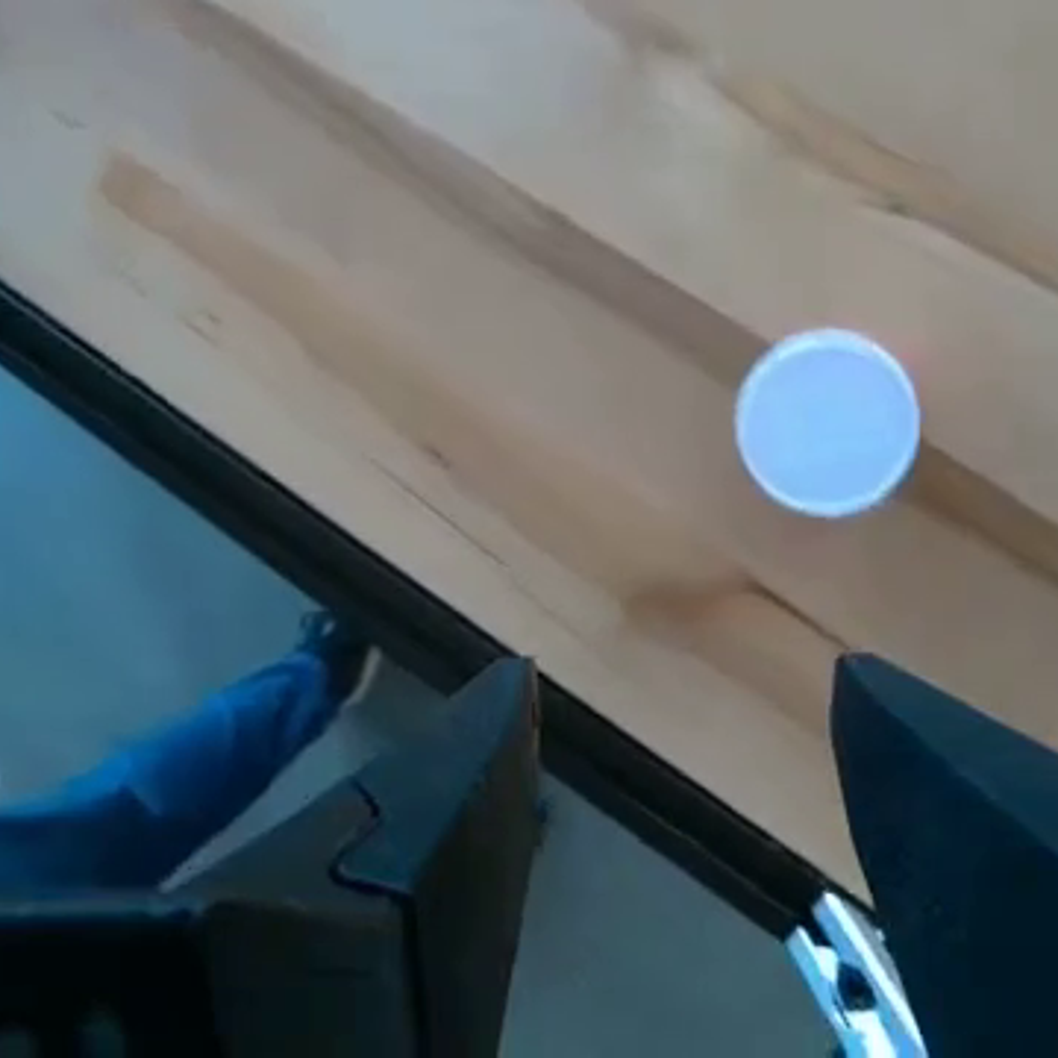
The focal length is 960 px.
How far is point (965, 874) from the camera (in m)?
0.076
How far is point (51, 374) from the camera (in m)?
0.266
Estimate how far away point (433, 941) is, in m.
0.061
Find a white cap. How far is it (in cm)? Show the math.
Pixel: (830, 421)
Edges: (827, 330), (827, 515)
Size in the image = 515 - 330 = 185 px
Actual size ≈ 2.7 cm
Depth = focal length * actual size / size in the image = 960 * 2.7 / 185 = 14.0 cm
